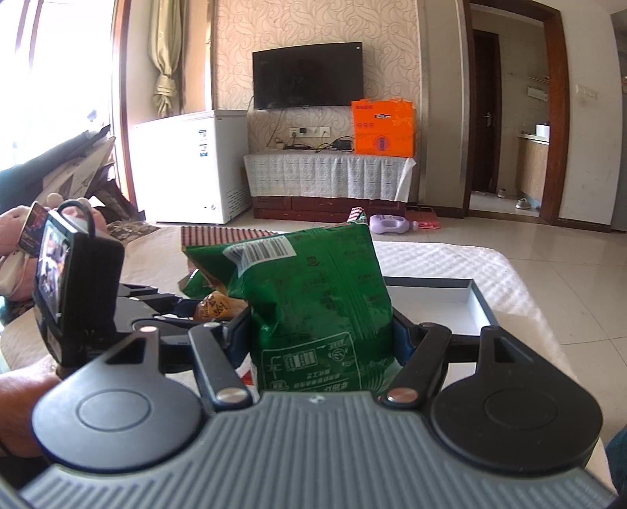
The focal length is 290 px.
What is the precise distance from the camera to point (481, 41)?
2512 mm

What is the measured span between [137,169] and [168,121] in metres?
0.582

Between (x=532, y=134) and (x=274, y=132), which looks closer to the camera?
(x=274, y=132)

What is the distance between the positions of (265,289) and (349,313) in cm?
3.3

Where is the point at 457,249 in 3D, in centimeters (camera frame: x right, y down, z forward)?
(30.6, 2.0, 59.2)

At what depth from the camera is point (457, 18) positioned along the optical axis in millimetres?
1627

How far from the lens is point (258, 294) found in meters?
0.103

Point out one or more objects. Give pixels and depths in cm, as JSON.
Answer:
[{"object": "held bag", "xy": [320, 300], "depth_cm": 10.7}]

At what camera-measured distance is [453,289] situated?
406 millimetres

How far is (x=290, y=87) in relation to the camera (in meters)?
2.157

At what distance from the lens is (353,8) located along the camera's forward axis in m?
1.830

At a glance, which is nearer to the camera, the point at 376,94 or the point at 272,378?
the point at 272,378

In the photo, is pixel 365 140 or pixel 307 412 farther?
pixel 365 140

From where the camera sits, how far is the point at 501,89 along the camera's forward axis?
268.4cm

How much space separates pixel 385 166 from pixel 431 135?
23.76 inches

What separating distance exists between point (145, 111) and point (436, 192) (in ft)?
8.999

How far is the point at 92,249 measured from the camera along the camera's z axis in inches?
4.41

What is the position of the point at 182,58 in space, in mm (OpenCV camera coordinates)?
(-1362, -1816, 2221)
